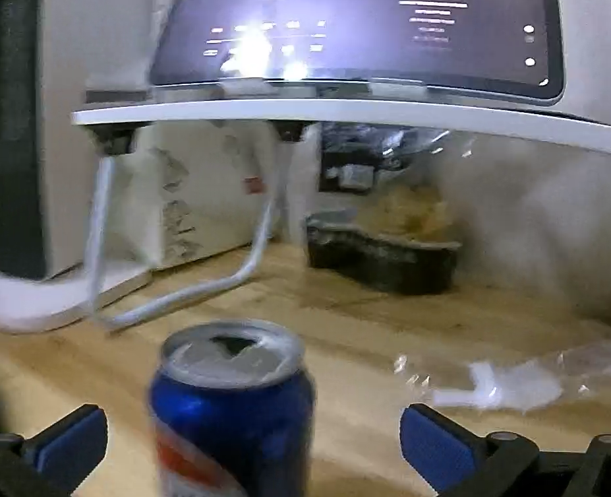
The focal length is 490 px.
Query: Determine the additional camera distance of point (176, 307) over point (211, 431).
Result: 0.358 m
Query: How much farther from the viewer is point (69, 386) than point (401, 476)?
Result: 0.069 m
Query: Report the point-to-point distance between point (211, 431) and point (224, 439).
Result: 0.005 m
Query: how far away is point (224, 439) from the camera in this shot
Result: 0.153 m
